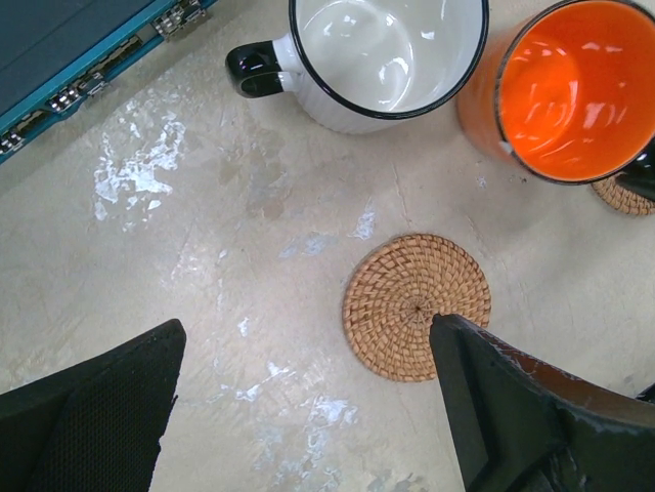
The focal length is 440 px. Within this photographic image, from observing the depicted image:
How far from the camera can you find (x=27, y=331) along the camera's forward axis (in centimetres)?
28.2

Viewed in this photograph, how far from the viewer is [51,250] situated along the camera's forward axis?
276mm

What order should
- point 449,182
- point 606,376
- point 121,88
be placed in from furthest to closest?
1. point 606,376
2. point 449,182
3. point 121,88

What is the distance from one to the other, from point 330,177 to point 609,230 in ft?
0.71

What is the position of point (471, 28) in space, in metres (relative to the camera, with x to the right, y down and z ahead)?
(0.065, -0.099, 0.198)

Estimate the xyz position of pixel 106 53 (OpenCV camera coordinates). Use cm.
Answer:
(-11.3, -9.8, 22.7)

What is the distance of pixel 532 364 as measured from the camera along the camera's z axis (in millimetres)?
96

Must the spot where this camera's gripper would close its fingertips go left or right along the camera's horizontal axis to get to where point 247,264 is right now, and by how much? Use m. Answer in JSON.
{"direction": "left", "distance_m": 0.049}

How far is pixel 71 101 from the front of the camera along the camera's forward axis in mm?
242

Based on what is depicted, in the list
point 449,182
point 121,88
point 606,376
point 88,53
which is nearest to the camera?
point 88,53

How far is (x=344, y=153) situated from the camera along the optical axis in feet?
0.95

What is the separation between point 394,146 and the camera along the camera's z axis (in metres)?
0.29

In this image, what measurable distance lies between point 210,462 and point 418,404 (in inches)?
6.13

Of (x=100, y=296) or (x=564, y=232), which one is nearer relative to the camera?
(x=100, y=296)

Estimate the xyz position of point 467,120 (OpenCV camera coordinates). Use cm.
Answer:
(8.9, -7.9, 27.6)

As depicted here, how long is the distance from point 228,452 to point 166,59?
26.4cm

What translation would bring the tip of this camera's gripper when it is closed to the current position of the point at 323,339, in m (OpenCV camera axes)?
(0.002, 0.039, 0.160)

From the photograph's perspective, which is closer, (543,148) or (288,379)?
(543,148)

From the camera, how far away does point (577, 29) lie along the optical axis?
9.45 inches

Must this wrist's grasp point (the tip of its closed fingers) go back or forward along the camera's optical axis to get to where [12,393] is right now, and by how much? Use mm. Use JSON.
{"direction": "back", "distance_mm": 62}

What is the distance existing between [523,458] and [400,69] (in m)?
0.26

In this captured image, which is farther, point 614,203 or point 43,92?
point 614,203

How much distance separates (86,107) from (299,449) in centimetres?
26.7

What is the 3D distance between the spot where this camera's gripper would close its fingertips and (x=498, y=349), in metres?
0.06

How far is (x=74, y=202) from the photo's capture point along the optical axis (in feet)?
0.90

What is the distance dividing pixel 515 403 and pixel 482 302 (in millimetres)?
241

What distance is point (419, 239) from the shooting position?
0.986 ft
